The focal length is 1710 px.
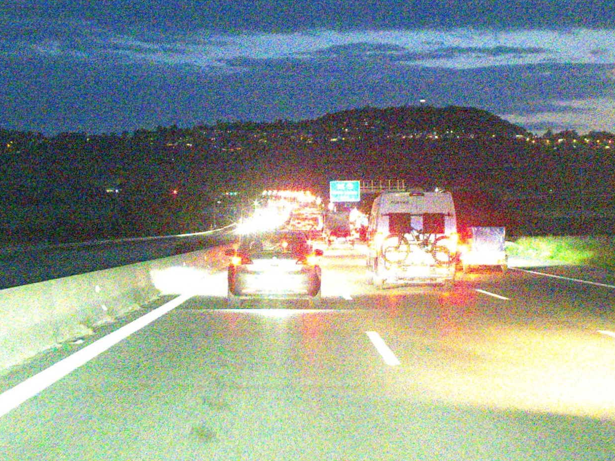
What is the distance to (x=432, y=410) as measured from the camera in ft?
46.6

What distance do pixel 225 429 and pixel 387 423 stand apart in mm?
1325

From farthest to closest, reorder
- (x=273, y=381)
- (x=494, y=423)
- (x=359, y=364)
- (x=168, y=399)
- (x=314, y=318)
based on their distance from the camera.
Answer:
(x=314, y=318), (x=359, y=364), (x=273, y=381), (x=168, y=399), (x=494, y=423)

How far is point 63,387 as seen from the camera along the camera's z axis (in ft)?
52.4

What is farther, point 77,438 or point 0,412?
point 0,412

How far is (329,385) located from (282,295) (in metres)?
14.4

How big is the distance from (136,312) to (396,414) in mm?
16403

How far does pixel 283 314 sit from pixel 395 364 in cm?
1021

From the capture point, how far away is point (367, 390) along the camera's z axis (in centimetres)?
1581

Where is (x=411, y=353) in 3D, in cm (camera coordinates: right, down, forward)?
(124, 146, 2041)

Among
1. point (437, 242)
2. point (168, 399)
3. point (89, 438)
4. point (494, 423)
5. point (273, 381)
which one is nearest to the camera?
point (89, 438)

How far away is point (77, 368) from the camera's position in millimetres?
18006

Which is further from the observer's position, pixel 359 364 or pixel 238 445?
pixel 359 364

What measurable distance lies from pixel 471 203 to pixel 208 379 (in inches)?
979

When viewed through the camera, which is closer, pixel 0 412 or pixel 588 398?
pixel 0 412

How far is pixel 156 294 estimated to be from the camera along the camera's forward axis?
3445 cm

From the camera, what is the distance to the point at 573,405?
577 inches

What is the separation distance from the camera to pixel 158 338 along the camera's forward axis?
75.5 feet

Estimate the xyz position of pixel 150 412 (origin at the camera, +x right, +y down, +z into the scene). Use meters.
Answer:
(-1.28, 1.48, 13.90)

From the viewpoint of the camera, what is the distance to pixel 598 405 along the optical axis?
48.0ft

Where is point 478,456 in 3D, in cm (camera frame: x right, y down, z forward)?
(113, 149, 1135)

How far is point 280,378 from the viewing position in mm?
17033

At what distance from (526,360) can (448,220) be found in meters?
21.9
